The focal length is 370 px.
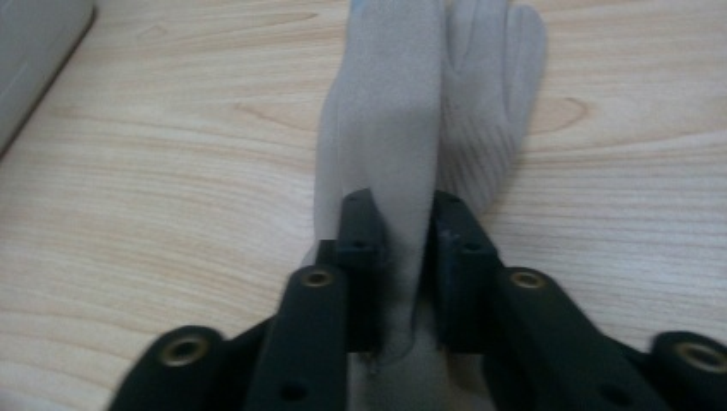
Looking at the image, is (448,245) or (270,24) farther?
(270,24)

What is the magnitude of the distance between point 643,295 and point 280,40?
17.8 cm

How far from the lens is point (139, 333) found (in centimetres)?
12.8

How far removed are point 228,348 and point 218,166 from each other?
0.109 m

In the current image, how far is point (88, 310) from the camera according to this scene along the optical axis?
137mm

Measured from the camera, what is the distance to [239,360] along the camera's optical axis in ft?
0.204

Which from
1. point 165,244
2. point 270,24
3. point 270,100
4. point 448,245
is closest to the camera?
point 448,245

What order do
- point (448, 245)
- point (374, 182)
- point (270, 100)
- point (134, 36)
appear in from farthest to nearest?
point (134, 36), point (270, 100), point (374, 182), point (448, 245)

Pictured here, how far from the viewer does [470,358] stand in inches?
3.27

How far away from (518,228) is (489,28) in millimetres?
80

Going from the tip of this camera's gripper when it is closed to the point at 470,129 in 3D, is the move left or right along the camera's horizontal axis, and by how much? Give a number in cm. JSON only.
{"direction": "right", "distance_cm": 2.3}

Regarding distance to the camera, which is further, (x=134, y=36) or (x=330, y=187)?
(x=134, y=36)

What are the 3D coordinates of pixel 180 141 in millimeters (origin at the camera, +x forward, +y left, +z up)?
(167, 82, 29)

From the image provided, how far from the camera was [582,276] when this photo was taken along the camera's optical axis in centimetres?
10.3

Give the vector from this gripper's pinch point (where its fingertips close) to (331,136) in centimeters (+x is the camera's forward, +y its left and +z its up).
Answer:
(2.0, 2.0, 3.1)

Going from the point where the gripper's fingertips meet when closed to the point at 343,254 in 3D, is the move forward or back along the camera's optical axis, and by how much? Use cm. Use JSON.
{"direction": "back", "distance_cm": 3.7}

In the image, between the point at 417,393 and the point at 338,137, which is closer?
the point at 417,393

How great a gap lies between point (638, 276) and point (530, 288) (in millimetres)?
54

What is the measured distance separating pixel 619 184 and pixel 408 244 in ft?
0.237

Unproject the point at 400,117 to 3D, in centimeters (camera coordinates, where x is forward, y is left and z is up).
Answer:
(10.0, -1.0, 2.4)

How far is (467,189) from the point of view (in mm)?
103

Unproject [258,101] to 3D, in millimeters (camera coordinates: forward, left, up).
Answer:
(166, 47, 46)

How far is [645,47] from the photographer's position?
0.431 feet

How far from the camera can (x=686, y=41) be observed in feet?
0.420

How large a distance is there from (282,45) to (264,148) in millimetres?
61

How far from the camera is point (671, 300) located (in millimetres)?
95

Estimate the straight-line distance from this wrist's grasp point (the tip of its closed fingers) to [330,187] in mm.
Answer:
25
